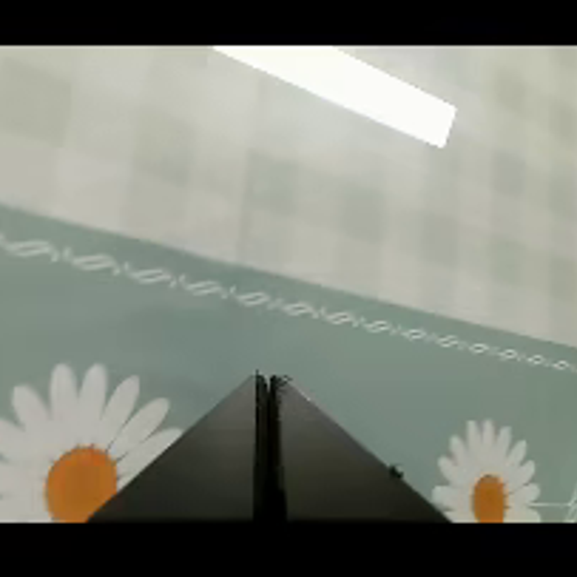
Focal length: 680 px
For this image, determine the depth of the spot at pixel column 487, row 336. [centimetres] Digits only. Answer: 53.6
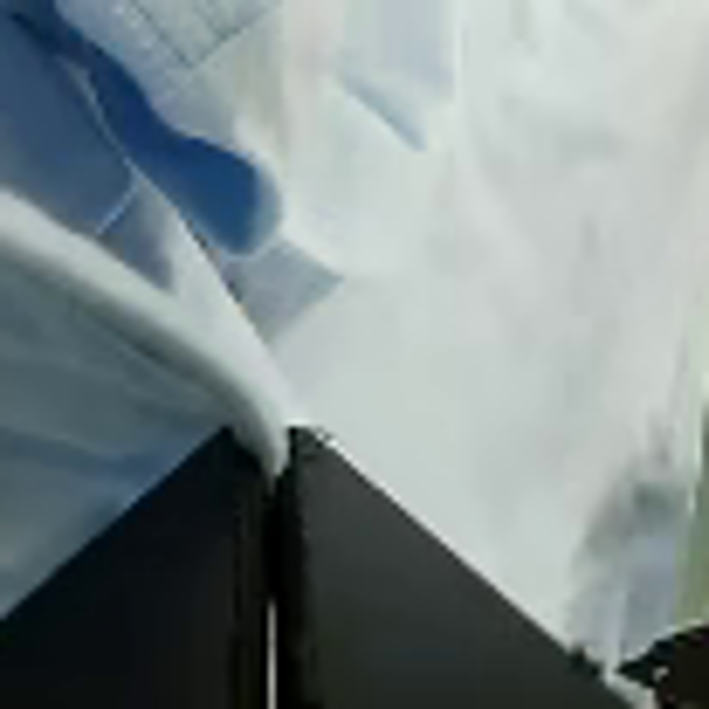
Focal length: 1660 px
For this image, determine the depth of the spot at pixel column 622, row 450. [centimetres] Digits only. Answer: 54.4
